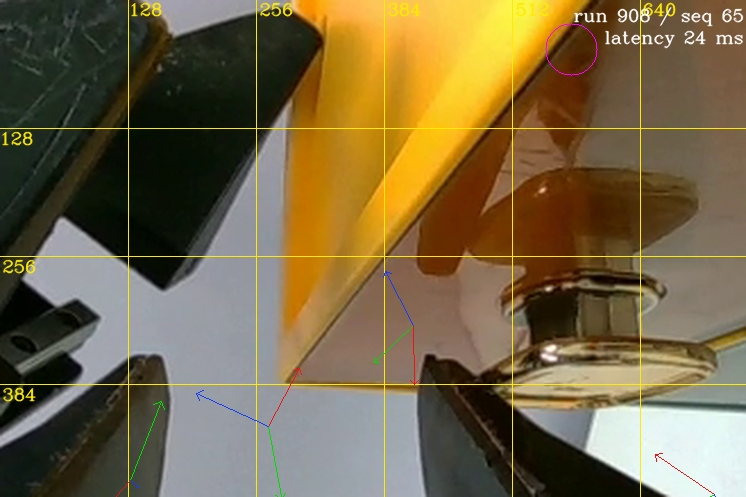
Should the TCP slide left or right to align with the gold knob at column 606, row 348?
right
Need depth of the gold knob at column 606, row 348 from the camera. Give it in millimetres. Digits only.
118
